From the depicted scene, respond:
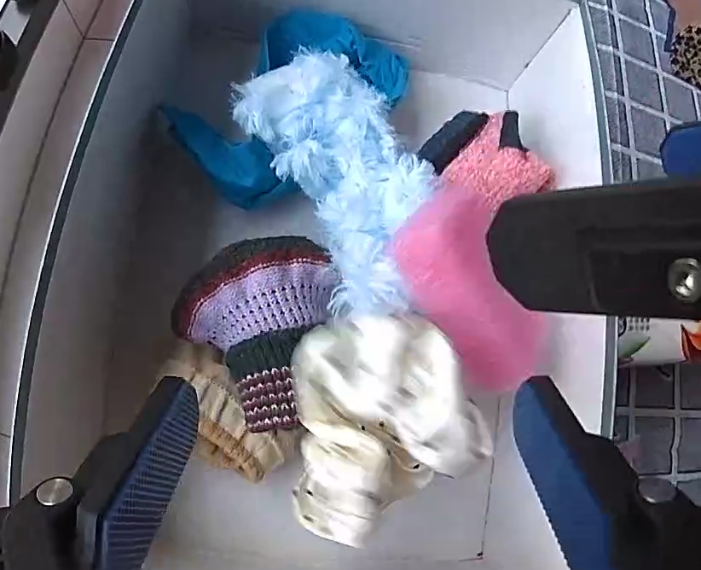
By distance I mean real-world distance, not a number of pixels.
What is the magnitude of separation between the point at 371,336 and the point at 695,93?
355mm

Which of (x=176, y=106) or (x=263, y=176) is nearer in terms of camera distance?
(x=263, y=176)

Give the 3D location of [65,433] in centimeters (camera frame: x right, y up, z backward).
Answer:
(-10.8, -5.8, -17.3)

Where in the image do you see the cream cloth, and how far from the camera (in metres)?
(385,419), 0.173 metres

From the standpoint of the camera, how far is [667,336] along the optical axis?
217 mm

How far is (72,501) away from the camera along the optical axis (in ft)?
0.241

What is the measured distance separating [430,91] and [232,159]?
0.437ft

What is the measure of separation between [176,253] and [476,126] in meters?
0.154

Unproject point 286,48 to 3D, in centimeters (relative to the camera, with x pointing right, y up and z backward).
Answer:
(-3.3, 12.0, -24.7)

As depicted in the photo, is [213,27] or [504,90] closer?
[213,27]

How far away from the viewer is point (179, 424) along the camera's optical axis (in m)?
0.104

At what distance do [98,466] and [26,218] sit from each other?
2.769 feet

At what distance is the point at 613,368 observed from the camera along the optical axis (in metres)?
0.173

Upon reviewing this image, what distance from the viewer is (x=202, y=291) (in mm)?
193

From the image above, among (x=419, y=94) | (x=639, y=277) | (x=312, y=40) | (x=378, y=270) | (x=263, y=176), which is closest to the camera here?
(x=639, y=277)

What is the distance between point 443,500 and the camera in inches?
9.64

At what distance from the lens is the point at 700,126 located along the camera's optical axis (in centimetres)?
10.8

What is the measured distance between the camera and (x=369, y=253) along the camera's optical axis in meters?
0.200
